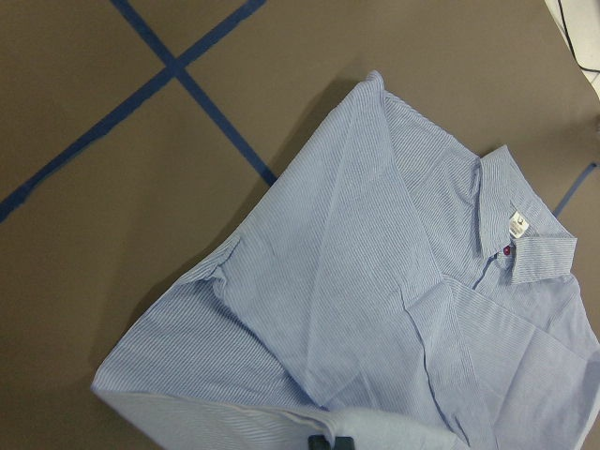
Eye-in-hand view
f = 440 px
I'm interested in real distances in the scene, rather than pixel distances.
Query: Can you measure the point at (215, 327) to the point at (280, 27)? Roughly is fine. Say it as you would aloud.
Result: twenty-six centimetres
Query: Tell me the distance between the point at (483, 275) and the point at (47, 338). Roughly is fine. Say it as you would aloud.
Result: forty-two centimetres
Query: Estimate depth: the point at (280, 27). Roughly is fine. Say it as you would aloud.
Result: thirty-seven centimetres
